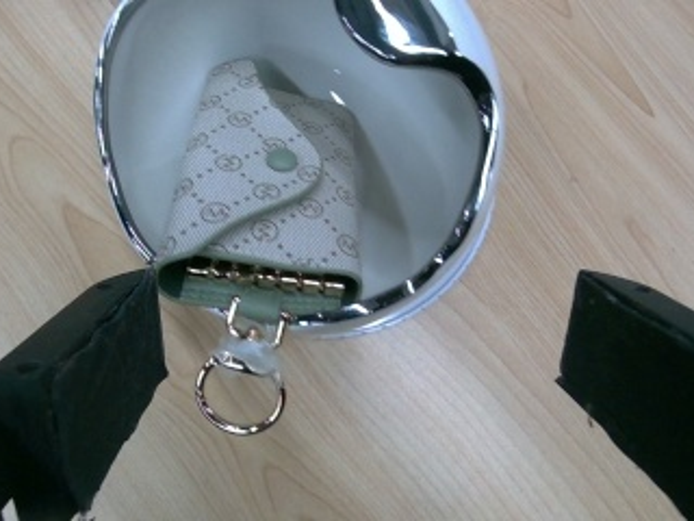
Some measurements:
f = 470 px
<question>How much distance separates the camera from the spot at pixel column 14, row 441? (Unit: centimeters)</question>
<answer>The camera is 5.8 cm from the spot at pixel column 14, row 441.</answer>
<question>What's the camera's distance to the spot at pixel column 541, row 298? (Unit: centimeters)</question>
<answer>It's about 24.3 cm away.</answer>
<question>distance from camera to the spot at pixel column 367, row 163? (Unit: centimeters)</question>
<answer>Its depth is about 20.4 cm.</answer>
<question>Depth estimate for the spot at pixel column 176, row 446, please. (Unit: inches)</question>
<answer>Maybe 8.2 in.</answer>
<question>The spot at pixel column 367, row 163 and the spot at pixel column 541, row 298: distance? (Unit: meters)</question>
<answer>The distance is about 0.115 m.</answer>
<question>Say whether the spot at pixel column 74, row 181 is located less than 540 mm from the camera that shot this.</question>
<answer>yes</answer>
